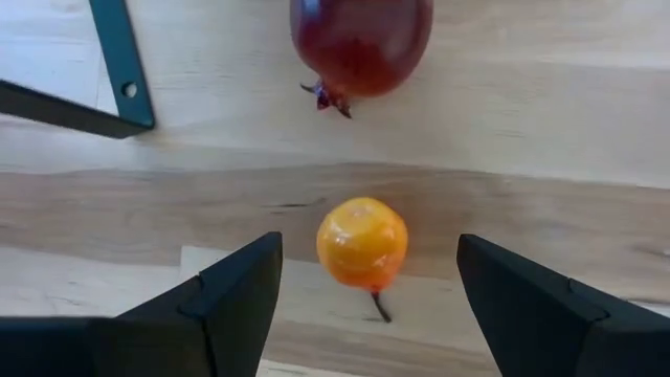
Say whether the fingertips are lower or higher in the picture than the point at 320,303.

higher

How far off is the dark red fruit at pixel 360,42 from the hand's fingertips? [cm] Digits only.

6.5

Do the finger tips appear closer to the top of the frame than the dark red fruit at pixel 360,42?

no

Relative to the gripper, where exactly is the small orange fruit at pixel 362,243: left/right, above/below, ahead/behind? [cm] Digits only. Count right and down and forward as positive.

[-0.2, 0.0, 0.4]

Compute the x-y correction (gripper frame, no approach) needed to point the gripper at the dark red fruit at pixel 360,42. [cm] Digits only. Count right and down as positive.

[-0.3, -6.3]

